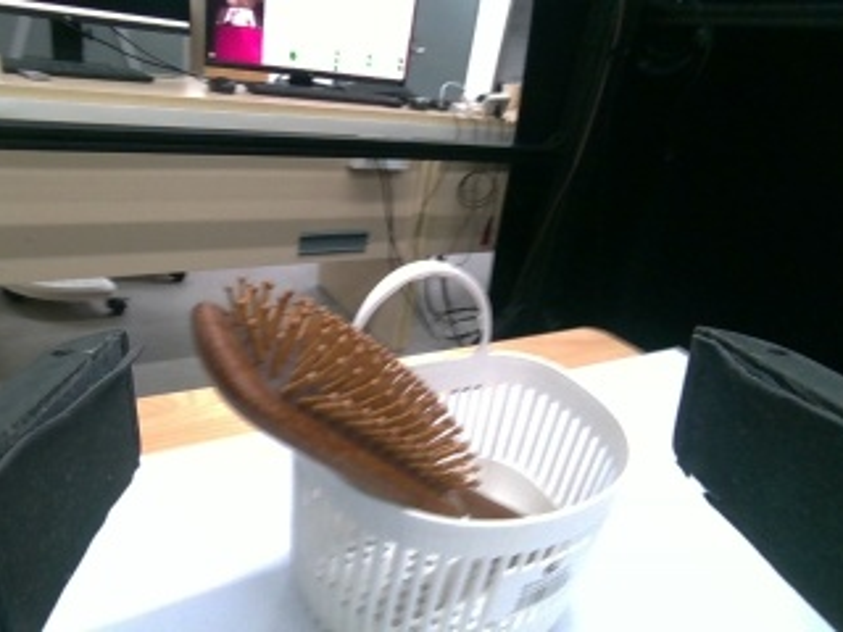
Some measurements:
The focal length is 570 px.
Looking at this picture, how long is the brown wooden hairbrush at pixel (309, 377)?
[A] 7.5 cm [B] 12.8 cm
B
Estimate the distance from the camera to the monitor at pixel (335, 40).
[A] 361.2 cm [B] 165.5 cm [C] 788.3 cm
B
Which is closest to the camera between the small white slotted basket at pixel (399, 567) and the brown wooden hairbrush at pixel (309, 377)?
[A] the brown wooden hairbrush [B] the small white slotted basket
A
